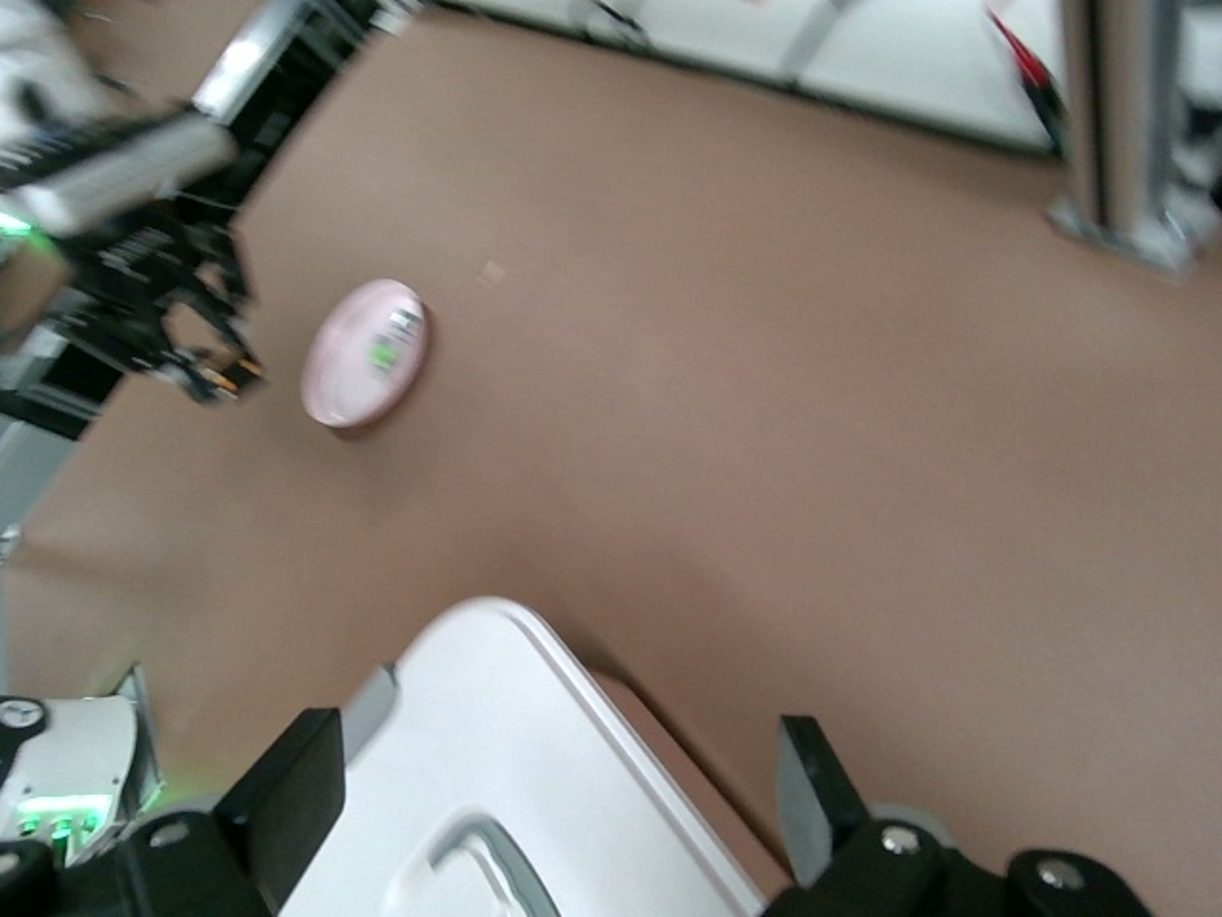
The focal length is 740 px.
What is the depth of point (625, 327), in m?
0.662
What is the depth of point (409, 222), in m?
0.942
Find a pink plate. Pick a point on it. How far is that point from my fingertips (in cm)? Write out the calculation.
Where the fingertips would meet: at (567, 730), depth ≈ 16.4 cm
Pink plate: at (367, 352), depth ≈ 86.6 cm
Forward = object depth - fingertip depth = 86.6 - 16.4 = 70.2 cm
Right of the fingertips ≈ -28.1 cm
Down from the fingertips ≈ -18.8 cm
Straight-line distance = √(forward² + right² + down²) = √(70.2² + (-28.1)² + (-18.8)²) = 77.9 cm
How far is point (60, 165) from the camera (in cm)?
44.2
